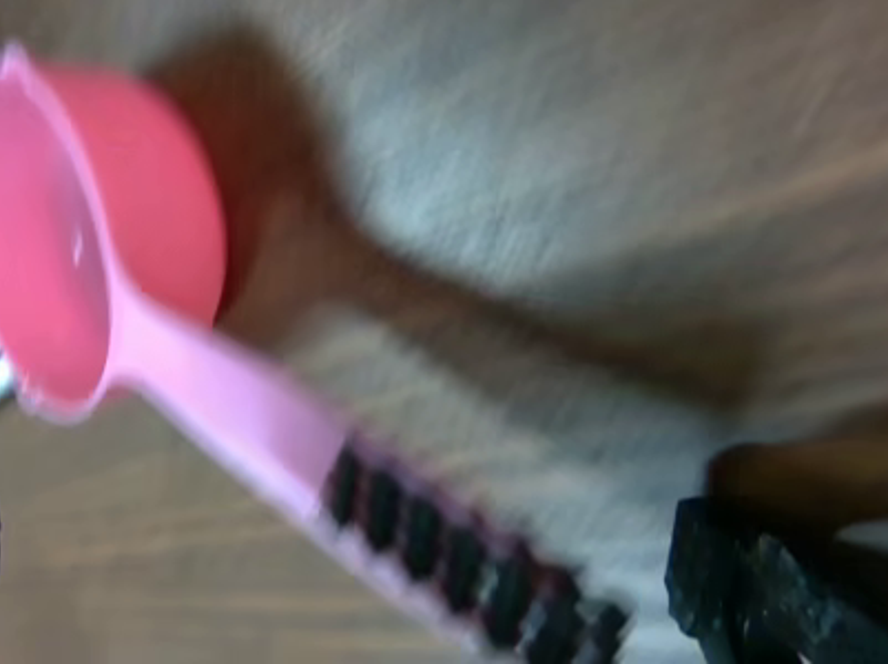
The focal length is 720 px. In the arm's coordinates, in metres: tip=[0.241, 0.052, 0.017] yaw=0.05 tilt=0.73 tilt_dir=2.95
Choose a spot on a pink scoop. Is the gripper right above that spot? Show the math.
Pink scoop: pixel (145, 253)
Spot straight below the gripper: (361, 516)
Offset right in the image ≈ -0.056 m
Offset up in the image ≈ 0.027 m
Image right, in the arm's axes = (cos(yaw), sin(yaw)) = (cos(0.05), sin(0.05)) = (0.999, 0.050)
Image up, in the arm's axes = (-sin(yaw), cos(yaw)) = (-0.050, 0.999)
Move = offset right * image right + offset up * image up = -0.056 * (0.999, 0.050) + 0.027 * (-0.050, 0.999) = (-0.057, 0.024) m
Goal = tip + move = (0.241, 0.052) + (-0.057, 0.024) = (0.184, 0.076) m
Length of the move = sqrt((-0.057)^2 + 0.024^2) = 0.062 m
Lined up (within 0.02 m)? 0.062 >= 0.02, so no
